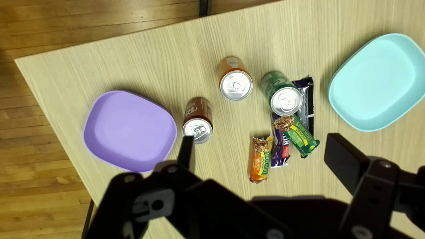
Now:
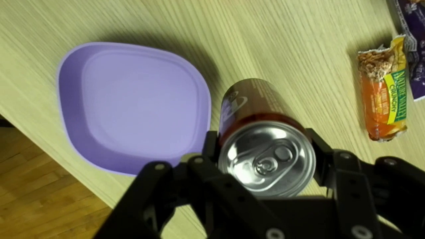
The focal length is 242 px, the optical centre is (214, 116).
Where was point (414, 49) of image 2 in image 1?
[276, 144]
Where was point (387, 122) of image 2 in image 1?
[258, 173]
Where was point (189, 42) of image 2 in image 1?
[174, 105]
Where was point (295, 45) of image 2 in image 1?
[226, 124]
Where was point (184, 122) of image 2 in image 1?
[155, 143]
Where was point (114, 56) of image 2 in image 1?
[131, 97]
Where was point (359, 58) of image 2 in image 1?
[253, 140]
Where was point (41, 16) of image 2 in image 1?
[98, 65]
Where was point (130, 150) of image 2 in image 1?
[115, 149]
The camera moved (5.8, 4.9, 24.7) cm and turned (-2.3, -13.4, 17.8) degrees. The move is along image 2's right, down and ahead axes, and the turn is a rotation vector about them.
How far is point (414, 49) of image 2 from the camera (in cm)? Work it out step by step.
In image 1: (276, 144)
Lens distortion: small
Without the rotation = (276, 144) rotated by (2.3, 13.4, -17.8) degrees = (345, 105)
Disparity in x = 345 - 414 = -69 px
Pixels from centre = 345 - 214 = 131 px
Depth = (focal length * move right - pixels from centre * move ahead) / disparity = (242 * 5.8 - 131 * 24.7) / (-69) = (1403.6 - 3235.7) / (-69) = -1832.1 / (-69) = 26.6 cm
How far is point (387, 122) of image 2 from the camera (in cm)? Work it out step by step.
In image 1: (258, 173)
Lens distortion: small
Without the rotation = (258, 173) rotated by (2.3, 13.4, -17.8) degrees = (334, 141)
Disparity in x = 334 - 387 = -53 px
Pixels from centre = 334 - 214 = 120 px
Depth = (focal length * move right - pixels from centre * move ahead) / disparity = (242 * 5.8 - 120 * 24.7) / (-53) = (1403.6 - 2964) / (-53) = -1560.4 / (-53) = 29.4 cm
